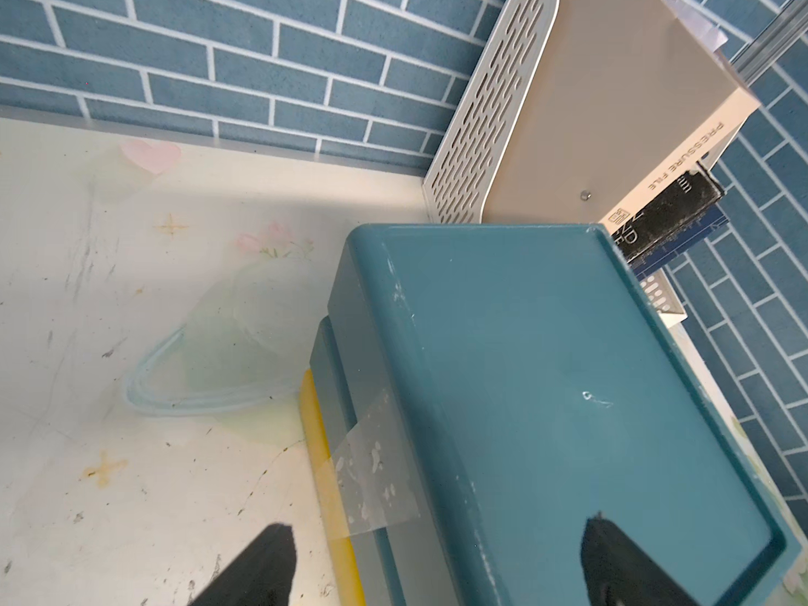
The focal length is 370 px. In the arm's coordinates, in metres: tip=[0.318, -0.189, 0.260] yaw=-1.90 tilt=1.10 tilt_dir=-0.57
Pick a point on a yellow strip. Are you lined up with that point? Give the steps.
Yellow strip: pixel (345, 570)
Where the gripper would land if lowered vertically: (301, 557)
Gap right in the image ≈ 0.026 m
Gap up in the image ≈ -0.009 m
Image right, in the arm's axes = (cos(yaw), sin(yaw)) = (cos(-1.90), sin(-1.90)) = (-0.323, -0.946)
Image up, in the arm's axes = (-sin(yaw), cos(yaw)) = (0.946, -0.323)
Move = gap right * image right + gap up * image up = 0.026 * (-0.323, -0.946) + (-0.009) * (0.946, -0.323) = (-0.017, -0.022) m
Goal = tip + move = (0.318, -0.189) + (-0.017, -0.022) = (0.301, -0.211) m
Length of the move = sqrt((-0.017)^2 + (-0.022)^2) = 0.028 m
Lined up (within 0.02 m)? 0.028 >= 0.02, so no
